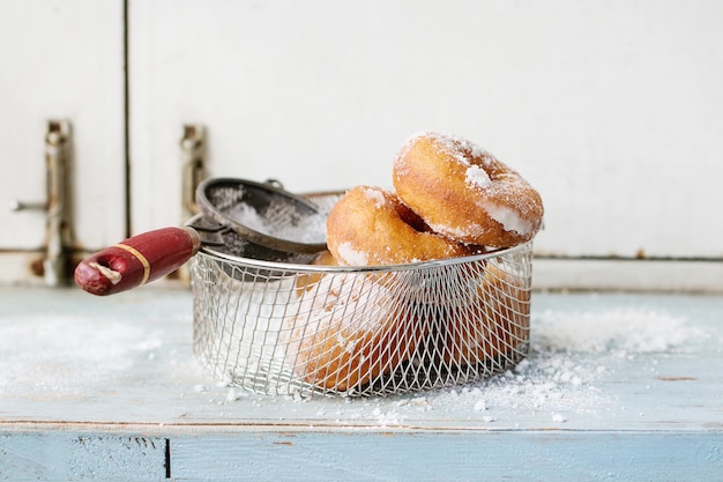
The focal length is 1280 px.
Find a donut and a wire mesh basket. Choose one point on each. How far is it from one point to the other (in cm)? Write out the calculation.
Donut: pixel (382, 231), depth ~ 73.2 cm
Wire mesh basket: pixel (359, 323), depth ~ 73.3 cm
Offset across the image ~ 5.4 cm
Depth offset = 73.3 - 73.2 = 0.1 cm
Straight-line distance = sqrt(offset across the image**2 + depth offset**2) = sqrt(5.4**2 + 0.1**2) = 5.4 cm
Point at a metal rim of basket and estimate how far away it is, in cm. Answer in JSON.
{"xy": [360, 268], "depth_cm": 70.8}
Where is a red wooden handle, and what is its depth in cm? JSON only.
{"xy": [136, 260], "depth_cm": 69.7}
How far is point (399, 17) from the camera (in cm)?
96.6
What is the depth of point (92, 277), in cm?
68.3
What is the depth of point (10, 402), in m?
0.737
